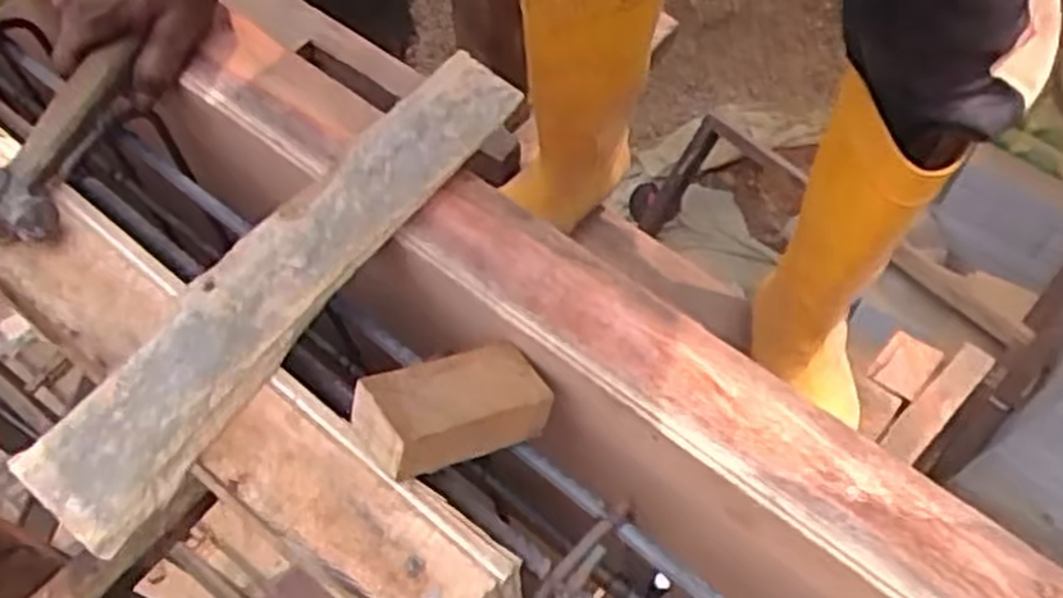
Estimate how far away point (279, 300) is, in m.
0.526
